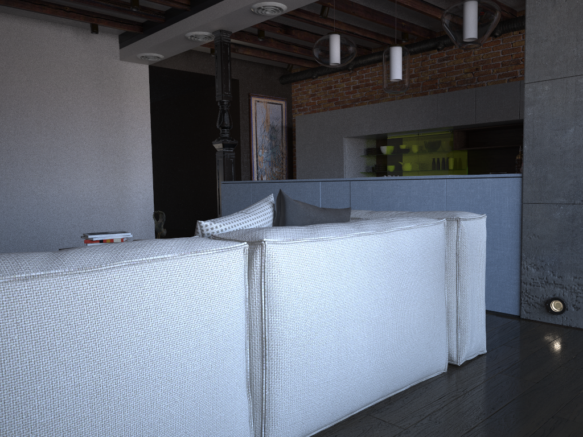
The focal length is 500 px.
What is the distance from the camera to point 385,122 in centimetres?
631

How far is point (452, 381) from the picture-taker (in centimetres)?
203

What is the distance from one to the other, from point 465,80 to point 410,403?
17.4 ft

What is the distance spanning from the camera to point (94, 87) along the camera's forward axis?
20.5 ft

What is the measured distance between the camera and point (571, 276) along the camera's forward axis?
2714 millimetres

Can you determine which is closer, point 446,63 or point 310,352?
point 310,352

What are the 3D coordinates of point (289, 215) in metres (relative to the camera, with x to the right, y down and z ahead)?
(-0.01, -0.02, 1.91)

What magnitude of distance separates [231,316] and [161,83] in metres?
7.28

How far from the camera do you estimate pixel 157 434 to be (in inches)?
45.9

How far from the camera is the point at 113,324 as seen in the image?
110 centimetres

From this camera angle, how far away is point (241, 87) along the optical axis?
7.78 metres

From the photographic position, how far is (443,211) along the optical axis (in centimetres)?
229

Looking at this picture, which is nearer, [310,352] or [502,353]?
[310,352]

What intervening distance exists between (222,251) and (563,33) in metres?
2.35

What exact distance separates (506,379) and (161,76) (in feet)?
21.9

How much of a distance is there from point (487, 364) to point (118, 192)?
5.39 meters

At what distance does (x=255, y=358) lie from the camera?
1.46m

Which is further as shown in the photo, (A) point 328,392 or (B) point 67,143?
(B) point 67,143

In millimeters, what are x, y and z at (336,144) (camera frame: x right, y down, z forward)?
(614, -1057, 6932)

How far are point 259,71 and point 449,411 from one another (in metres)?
7.03

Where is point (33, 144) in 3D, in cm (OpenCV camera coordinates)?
(-296, -89, 579)

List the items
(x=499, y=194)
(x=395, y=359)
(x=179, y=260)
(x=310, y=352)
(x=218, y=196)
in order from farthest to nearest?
(x=218, y=196) > (x=499, y=194) > (x=395, y=359) > (x=310, y=352) > (x=179, y=260)

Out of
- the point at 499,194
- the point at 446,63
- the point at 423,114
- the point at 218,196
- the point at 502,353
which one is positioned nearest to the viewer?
the point at 502,353
